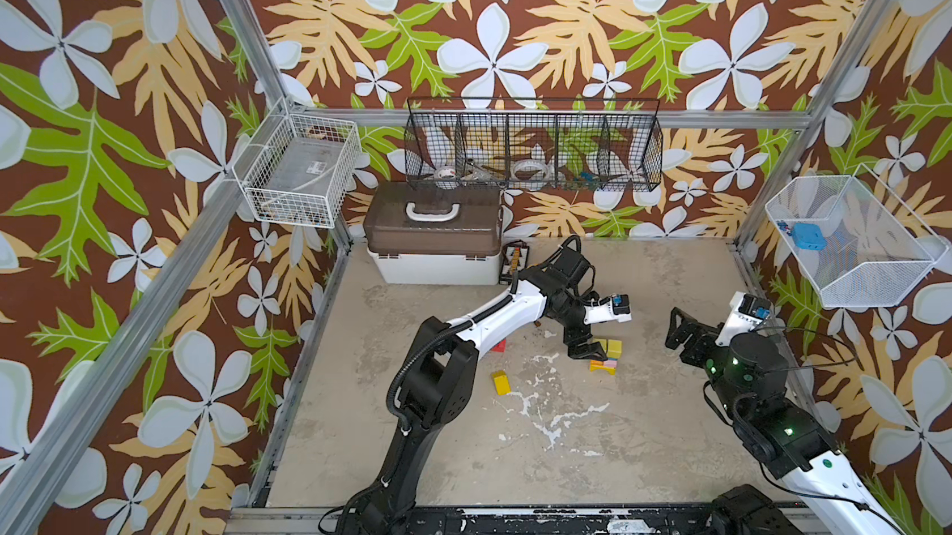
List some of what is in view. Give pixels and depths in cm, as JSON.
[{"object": "yellow wooden block", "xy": [501, 380], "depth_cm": 93.2}, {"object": "aluminium corner frame post", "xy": [814, 114], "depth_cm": 93.5}, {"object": "black base rail", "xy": [686, 530], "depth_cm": 75.5}, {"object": "blue object in basket", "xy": [809, 236], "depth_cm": 87.2}]
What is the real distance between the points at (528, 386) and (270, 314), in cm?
59.0
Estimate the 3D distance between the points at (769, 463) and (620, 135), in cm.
73.0
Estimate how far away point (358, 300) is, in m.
1.103
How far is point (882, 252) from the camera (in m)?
0.771
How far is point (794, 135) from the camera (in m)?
0.986
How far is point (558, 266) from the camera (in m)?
0.776
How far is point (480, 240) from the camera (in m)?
1.020
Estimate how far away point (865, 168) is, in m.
0.809
